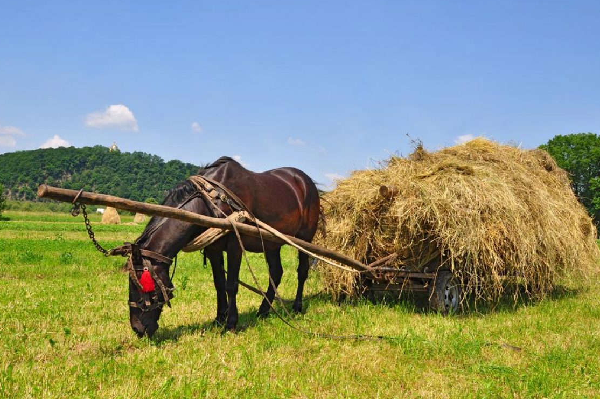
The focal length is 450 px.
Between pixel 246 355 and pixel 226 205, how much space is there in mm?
1627

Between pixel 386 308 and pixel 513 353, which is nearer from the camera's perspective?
pixel 513 353

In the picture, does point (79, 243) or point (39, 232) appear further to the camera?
point (39, 232)

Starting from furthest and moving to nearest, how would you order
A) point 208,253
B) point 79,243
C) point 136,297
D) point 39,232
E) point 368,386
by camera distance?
point 39,232 → point 79,243 → point 208,253 → point 136,297 → point 368,386

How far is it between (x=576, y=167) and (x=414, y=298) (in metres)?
50.6

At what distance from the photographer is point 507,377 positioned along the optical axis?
369cm

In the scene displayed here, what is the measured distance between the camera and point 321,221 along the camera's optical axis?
707 cm

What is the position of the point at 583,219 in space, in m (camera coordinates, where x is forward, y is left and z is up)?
(7.83, -4.93, -0.34)

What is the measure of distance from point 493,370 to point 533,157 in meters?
5.25

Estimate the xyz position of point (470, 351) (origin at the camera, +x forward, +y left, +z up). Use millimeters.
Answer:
(4272, -1612, -1434)

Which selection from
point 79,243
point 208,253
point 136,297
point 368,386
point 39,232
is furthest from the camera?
point 39,232

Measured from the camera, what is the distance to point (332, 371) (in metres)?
3.79

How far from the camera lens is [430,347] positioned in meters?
4.42

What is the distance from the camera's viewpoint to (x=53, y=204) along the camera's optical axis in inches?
3093

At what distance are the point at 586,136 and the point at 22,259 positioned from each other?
54.6 m

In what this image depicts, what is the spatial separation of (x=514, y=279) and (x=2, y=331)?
6592mm

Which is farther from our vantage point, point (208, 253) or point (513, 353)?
point (208, 253)

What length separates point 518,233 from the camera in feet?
18.8

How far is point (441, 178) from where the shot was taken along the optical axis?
608cm

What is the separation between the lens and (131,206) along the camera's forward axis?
12.0 ft

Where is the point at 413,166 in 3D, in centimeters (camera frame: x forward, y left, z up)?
(676, -170, 49)

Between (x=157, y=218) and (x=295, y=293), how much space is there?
4.10 m

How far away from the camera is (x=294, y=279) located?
9.91 meters
